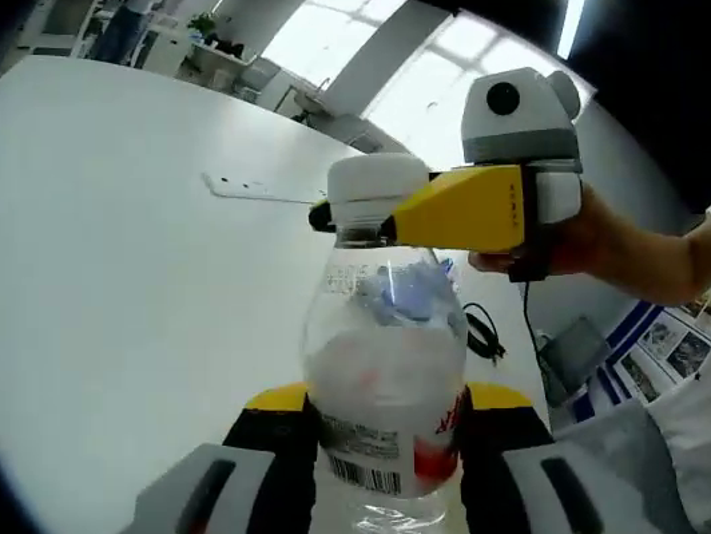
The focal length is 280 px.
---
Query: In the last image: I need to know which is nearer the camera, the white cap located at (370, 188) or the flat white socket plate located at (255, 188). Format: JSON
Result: {"result": "white cap"}
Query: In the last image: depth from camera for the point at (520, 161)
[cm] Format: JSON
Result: {"result_cm": 14.0}
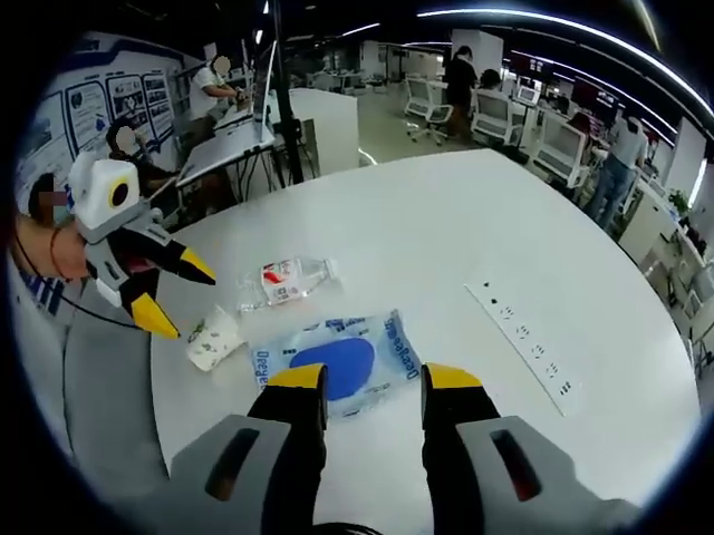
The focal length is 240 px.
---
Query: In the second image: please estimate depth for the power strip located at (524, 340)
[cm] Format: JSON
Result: {"result_cm": 28.8}
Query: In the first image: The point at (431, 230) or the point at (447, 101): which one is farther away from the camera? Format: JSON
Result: {"result": "point at (447, 101)"}
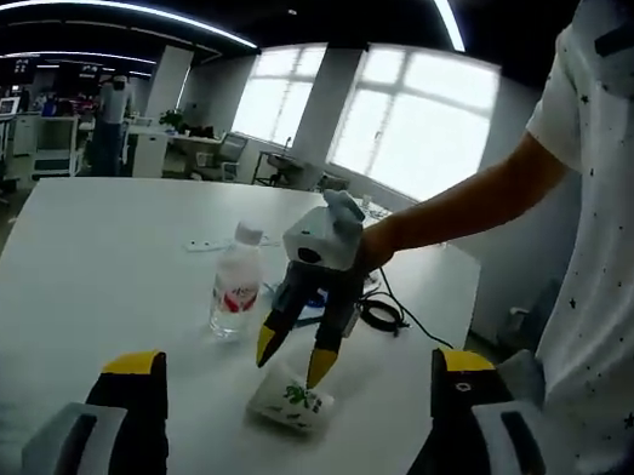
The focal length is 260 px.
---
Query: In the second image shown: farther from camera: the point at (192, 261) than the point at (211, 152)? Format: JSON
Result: {"result": false}
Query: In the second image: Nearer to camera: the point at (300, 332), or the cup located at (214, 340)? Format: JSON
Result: {"result": "cup located at (214, 340)"}
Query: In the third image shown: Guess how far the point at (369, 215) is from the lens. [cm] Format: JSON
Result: {"result_cm": 166.5}
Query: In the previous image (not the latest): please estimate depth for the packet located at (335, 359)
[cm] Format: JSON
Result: {"result_cm": 27.7}
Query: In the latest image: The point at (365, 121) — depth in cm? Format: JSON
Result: {"result_cm": 284.4}
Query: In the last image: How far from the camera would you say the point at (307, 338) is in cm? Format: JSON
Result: {"result_cm": 40.3}
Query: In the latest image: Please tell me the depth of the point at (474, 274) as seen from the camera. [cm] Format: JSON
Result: {"result_cm": 125.1}
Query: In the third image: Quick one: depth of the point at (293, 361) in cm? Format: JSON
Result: {"result_cm": 34.4}
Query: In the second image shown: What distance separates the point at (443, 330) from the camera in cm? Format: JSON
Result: {"result_cm": 31.3}
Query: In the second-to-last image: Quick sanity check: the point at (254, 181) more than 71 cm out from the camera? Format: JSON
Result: {"result": true}
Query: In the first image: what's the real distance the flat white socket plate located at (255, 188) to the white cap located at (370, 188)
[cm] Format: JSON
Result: {"result_cm": 34.7}
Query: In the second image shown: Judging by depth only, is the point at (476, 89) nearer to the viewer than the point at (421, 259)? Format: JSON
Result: {"result": false}
